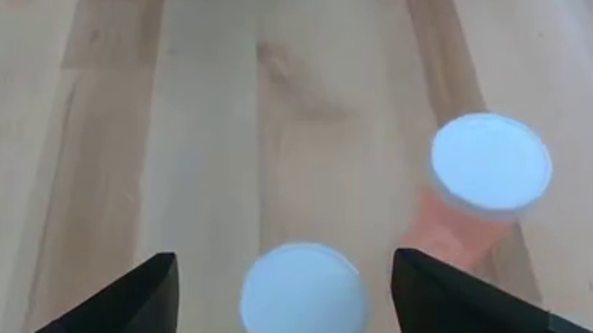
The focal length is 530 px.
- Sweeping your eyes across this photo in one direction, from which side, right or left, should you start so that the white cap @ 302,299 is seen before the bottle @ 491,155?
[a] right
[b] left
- [b] left
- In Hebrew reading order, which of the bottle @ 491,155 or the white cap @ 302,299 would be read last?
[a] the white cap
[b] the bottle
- [a] the white cap
